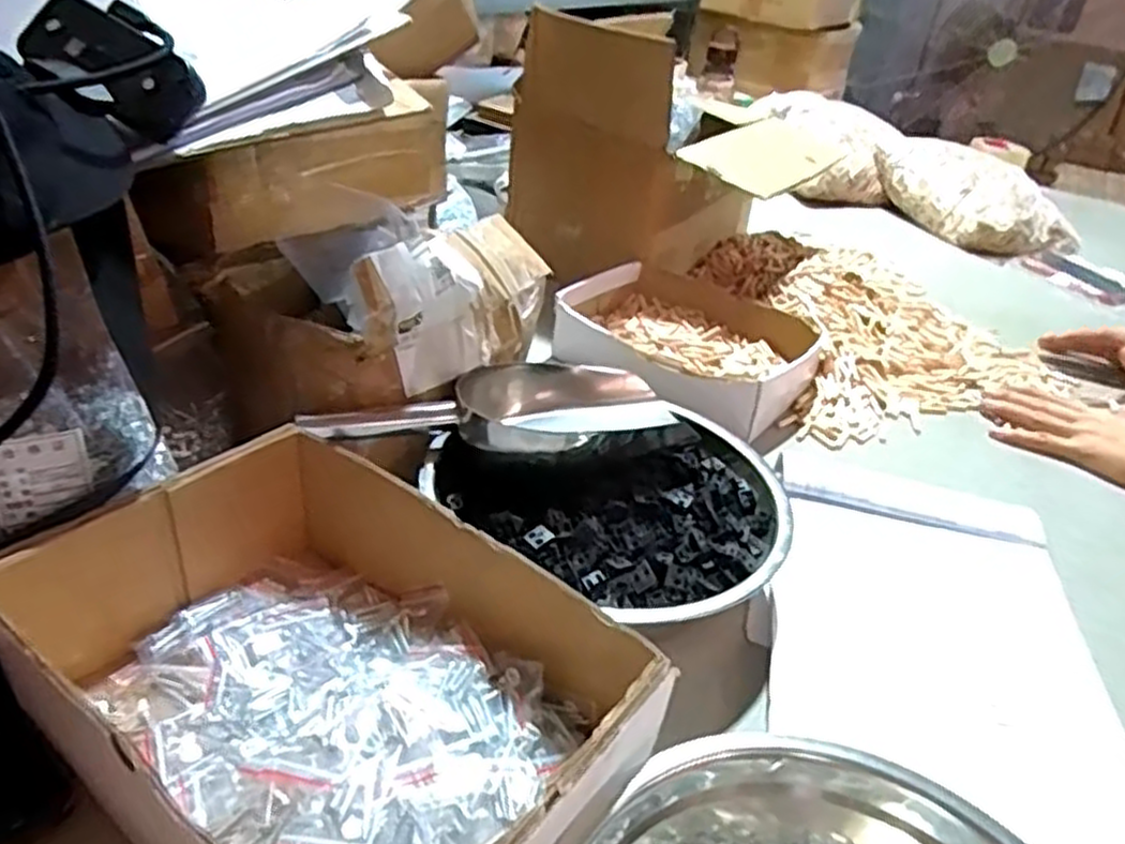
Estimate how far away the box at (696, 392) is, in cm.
82.3
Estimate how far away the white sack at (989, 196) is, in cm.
136.0
